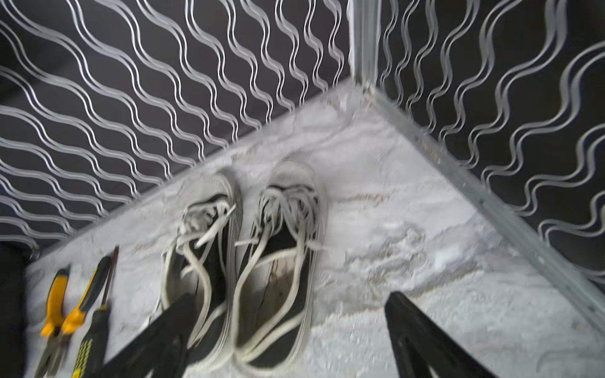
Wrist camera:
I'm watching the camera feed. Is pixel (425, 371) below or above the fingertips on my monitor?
Below
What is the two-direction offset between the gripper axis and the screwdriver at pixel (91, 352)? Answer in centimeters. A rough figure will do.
Left 28 cm, then down 23 cm
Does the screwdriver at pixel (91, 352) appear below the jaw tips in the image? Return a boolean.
True
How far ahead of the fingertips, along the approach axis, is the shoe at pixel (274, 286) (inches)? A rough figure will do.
Approximately 5 in
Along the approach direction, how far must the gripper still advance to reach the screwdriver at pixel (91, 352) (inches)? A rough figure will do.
Approximately 4 in
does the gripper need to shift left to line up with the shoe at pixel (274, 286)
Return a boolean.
True
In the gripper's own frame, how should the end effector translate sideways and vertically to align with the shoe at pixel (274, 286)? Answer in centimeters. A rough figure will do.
Left 2 cm, then down 13 cm
